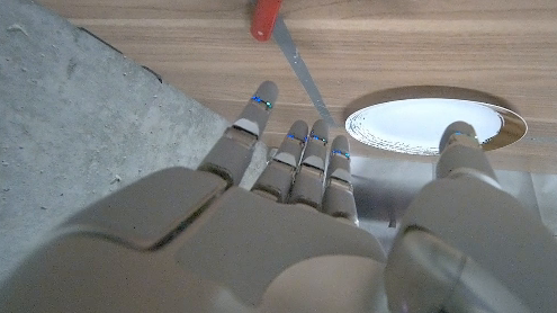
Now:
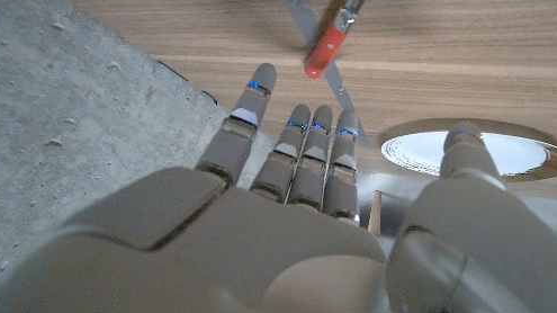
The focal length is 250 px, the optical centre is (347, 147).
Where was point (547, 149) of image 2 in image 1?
[502, 114]
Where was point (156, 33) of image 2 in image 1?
out of view
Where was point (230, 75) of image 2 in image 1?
[170, 44]
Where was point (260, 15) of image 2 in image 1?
out of view
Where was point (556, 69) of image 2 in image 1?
[505, 21]
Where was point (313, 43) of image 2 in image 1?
out of view
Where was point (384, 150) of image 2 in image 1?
[348, 127]
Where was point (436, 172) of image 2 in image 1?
[402, 149]
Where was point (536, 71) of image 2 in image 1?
[486, 25]
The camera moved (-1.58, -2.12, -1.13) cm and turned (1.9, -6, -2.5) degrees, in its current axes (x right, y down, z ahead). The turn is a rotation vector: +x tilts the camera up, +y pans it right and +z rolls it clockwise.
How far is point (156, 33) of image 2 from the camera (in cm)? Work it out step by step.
Match in image 1: out of view, so can't triangulate
Depth by eye ~ 24.9 cm
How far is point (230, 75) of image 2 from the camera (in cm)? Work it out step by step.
Match in image 1: (170, 44)
Lens distortion: small, but non-square pixels can throw off triangulation
Depth by eye ~ 31.1 cm
